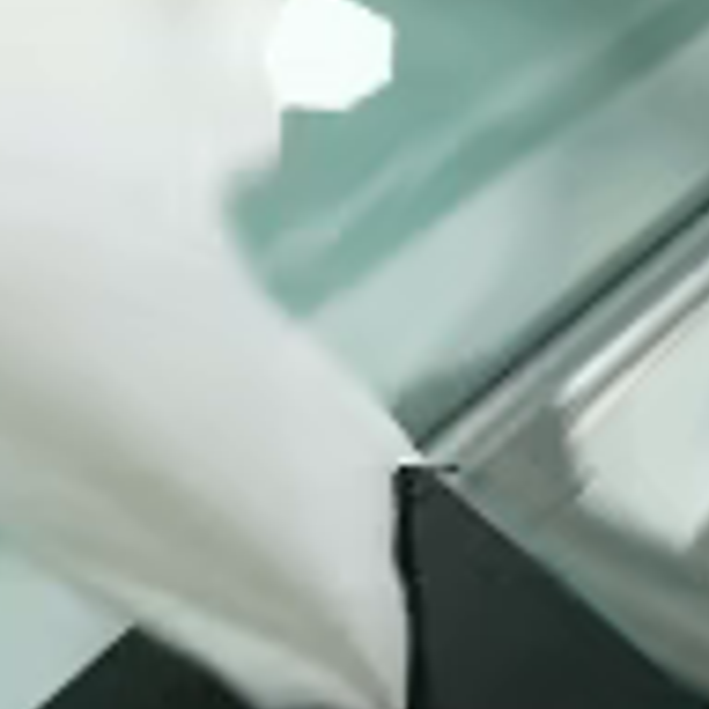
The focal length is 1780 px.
shallower of point (402, 299) and point (690, 121) = point (402, 299)
more distant of point (520, 173) / point (299, 33) = point (520, 173)
camera proximity point (675, 107) vs point (350, 3) = point (350, 3)
depth of point (697, 84) (cm) = 50.7
